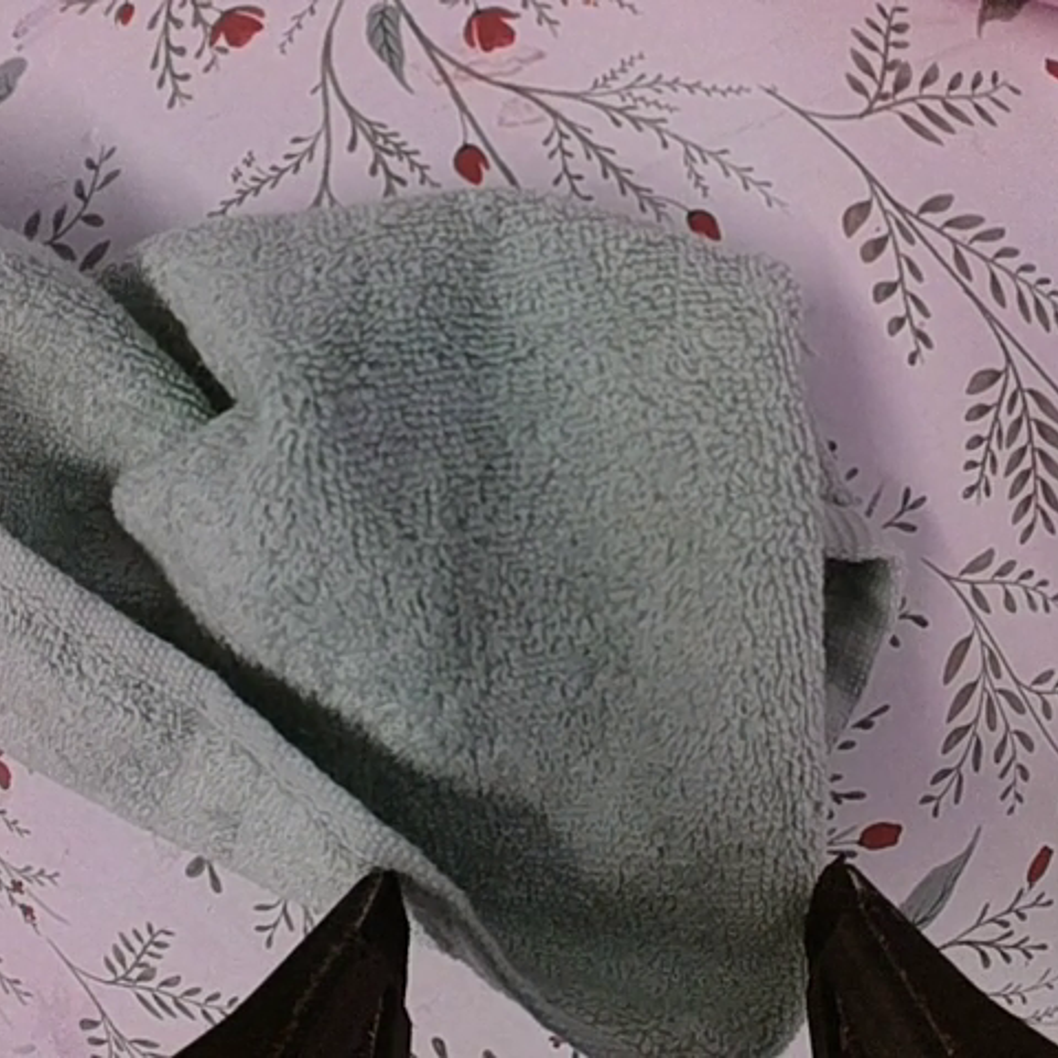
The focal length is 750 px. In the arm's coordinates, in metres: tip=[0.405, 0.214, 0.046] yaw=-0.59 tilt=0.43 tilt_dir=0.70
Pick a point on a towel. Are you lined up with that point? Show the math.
Towel: pixel (411, 538)
Spot straight below the gripper: (608, 908)
Gap right in the picture ≈ -0.023 m
Gap up in the picture ≈ 0.052 m
Picture right, in the arm's axes = (cos(yaw), sin(yaw)) = (cos(-0.59), sin(-0.59)) = (0.831, -0.556)
Picture up, in the arm's axes = (-sin(yaw), cos(yaw)) = (0.556, 0.831)
Move = gap right * picture right + gap up * picture up = -0.023 * (0.831, -0.556) + 0.052 * (0.556, 0.831) = (0.010, 0.056) m
Target = tip + move = (0.405, 0.214) + (0.010, 0.056) = (0.415, 0.270) m
Length of the move = sqrt(0.010^2 + 0.056^2) = 0.057 m
Lined up (within 0.02 m)? 0.057 >= 0.02, so no
